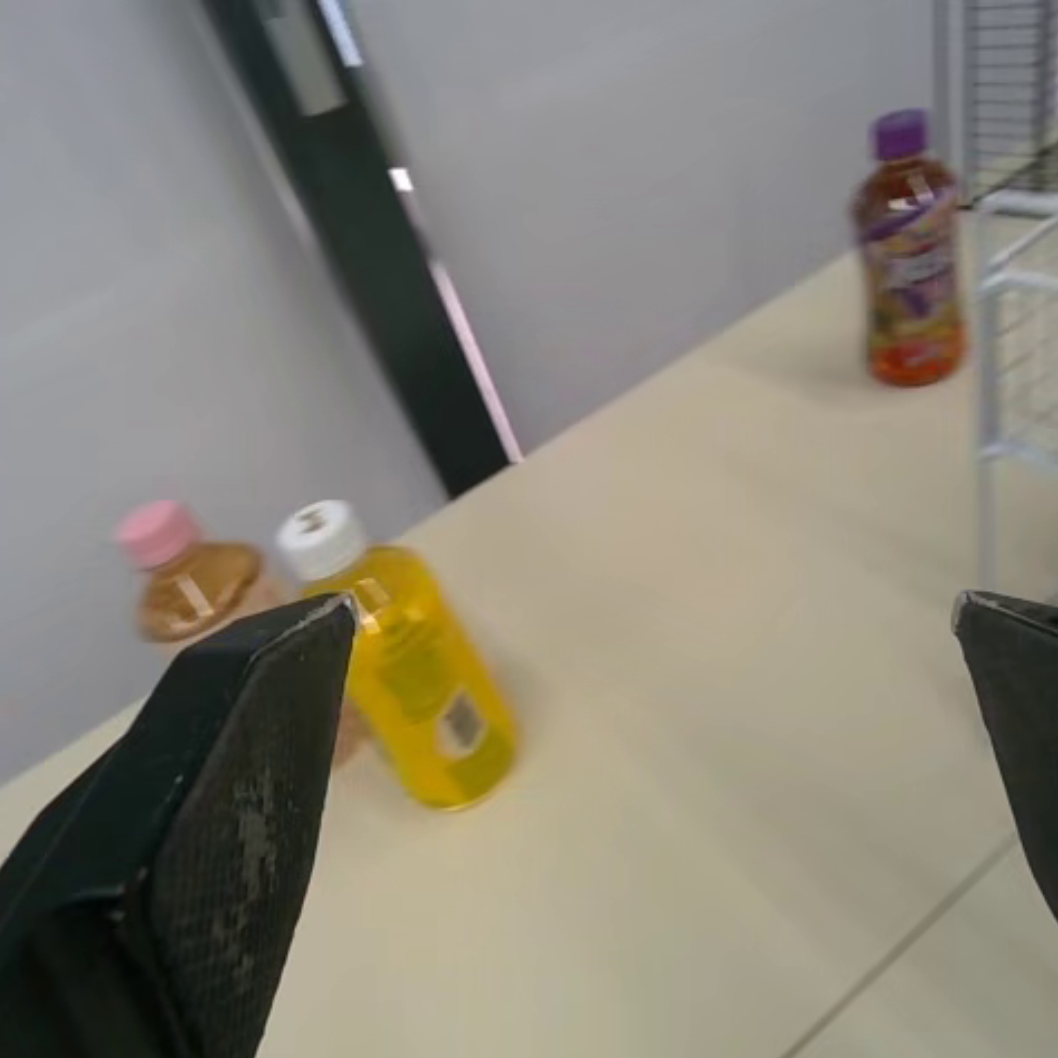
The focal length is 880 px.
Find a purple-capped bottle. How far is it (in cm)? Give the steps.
Position in the image: (914, 255)
Edge pixels: (898, 112), (914, 386)
Size in pixels = √((914 − 898)² + (386 − 112)²) = 274 px
Real size ≈ 15.8 cm
Depth = focal length × real size ÷ size in pixels = 880 × 15.8 ÷ 274 = 50.7 cm
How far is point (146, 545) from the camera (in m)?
0.367
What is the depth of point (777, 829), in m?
0.347
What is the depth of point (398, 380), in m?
0.707
